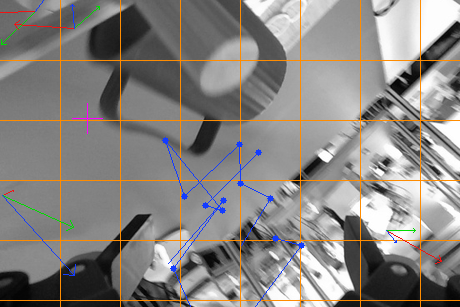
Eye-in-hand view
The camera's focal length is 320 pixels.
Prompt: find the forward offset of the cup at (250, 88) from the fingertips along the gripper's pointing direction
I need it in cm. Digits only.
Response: 3.1

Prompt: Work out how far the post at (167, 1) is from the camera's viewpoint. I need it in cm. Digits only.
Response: 11.0

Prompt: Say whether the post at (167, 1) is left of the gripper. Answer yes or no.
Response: Yes.

